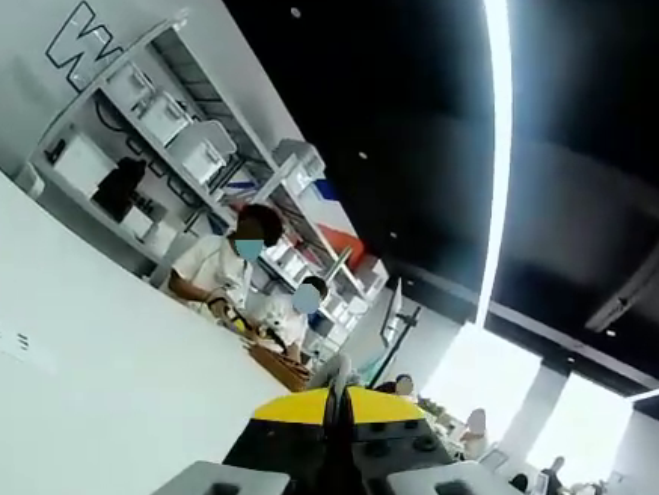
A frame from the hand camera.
**Question:** Is the spot at pixel x=510, y=55 nearer to the point the photo was taken from than the spot at pixel x=134, y=365? Format: JSON
**Answer:** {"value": false}

**Question:** Guess how far the spot at pixel x=338, y=198 is from the lens. I need it in feet. Format: JSON
**Answer:** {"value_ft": 14.0}

**Question:** Please give distance of the spot at pixel x=338, y=198 from the spot at pixel x=302, y=180. I need it in feet. Format: JSON
**Answer:** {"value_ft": 4.8}

**Question:** Depth of the spot at pixel x=83, y=177 from the viewer? I need it in feet. Format: JSON
**Answer:** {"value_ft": 5.1}

**Question:** Measure how far the spot at pixel x=134, y=365 and the spot at pixel x=320, y=430 are from each other. I need it in feet. Format: JSON
**Answer:** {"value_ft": 1.4}

**Question:** Need depth of the spot at pixel x=248, y=71 from the camera. I need it in feet. Format: JSON
**Answer:** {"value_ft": 8.5}

**Question:** Where along the depth axis is the spot at pixel x=302, y=180, counting from the camera? I need it in feet. Format: JSON
**Answer:** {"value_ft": 9.3}

**Question:** Please verify whether the lens is less than 0.6 ft from the spot at pixel x=320, y=430. Format: JSON
**Answer:** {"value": true}

